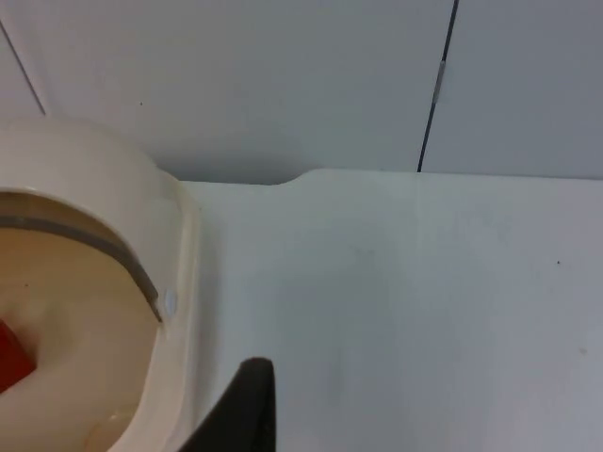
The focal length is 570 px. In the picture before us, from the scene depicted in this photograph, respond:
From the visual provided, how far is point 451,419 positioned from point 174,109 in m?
0.390

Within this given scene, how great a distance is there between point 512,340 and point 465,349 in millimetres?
43

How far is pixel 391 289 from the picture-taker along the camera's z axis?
0.543m

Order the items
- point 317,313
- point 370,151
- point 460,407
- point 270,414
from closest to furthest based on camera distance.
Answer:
point 270,414 < point 460,407 < point 317,313 < point 370,151

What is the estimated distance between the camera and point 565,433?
45.8 centimetres

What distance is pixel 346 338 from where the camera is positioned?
0.512m

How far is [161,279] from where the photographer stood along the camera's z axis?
14.14 inches

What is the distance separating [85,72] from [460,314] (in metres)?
0.419

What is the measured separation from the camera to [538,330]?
515 mm

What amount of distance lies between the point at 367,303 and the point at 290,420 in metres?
0.131

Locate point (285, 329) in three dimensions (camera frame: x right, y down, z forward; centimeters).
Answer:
(-1.4, 7.9, 52.0)

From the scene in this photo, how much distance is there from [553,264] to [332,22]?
1.012 ft

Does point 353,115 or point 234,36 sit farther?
point 353,115

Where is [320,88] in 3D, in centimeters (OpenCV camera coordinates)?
(1.9, -14.6, 54.5)

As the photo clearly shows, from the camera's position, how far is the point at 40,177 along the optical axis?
0.954ft

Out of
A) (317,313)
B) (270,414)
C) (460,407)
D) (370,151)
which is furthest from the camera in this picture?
(370,151)

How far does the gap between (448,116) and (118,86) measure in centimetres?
32.3

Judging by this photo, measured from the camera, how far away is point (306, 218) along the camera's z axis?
23.59 inches

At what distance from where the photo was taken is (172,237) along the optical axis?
15.27 inches

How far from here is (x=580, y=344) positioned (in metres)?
0.506

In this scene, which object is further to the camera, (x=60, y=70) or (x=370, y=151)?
(x=370, y=151)

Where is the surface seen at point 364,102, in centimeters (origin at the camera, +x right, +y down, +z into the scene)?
(6.1, -13.6, 55.5)
